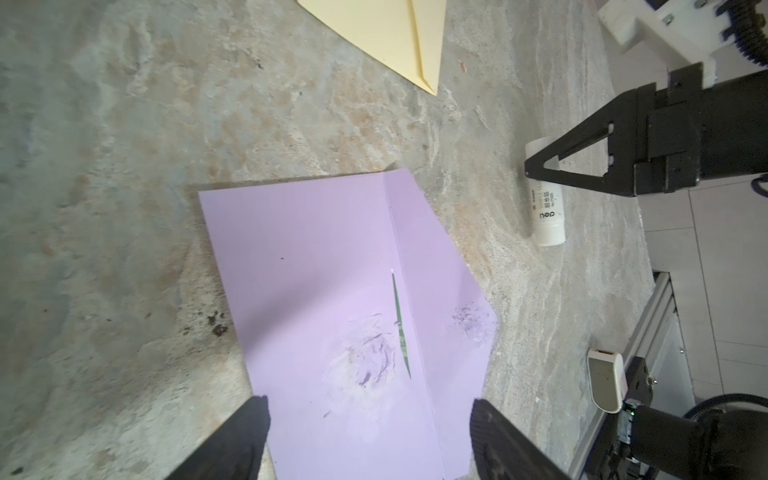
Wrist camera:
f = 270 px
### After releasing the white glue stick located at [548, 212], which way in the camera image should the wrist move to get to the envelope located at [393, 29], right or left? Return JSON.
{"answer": "left"}

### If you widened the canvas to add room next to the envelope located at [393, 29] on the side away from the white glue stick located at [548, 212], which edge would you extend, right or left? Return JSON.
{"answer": "left"}

